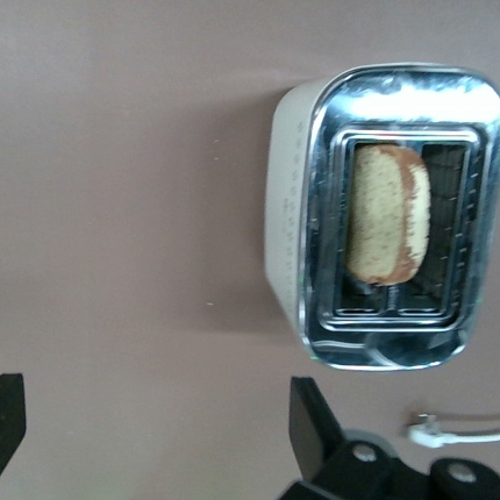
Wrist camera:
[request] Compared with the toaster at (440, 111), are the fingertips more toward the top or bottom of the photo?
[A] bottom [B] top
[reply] A
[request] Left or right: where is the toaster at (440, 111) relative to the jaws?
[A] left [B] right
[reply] B
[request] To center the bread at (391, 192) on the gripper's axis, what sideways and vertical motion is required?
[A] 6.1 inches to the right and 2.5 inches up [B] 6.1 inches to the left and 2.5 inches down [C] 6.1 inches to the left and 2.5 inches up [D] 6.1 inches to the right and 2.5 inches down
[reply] A
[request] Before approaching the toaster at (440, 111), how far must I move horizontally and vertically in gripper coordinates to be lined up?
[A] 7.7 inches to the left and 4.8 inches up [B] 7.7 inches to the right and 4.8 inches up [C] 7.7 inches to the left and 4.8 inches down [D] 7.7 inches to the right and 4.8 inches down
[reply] B
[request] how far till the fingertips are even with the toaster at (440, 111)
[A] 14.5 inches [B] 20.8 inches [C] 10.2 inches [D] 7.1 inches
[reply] D
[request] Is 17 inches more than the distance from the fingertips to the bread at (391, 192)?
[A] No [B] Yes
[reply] B
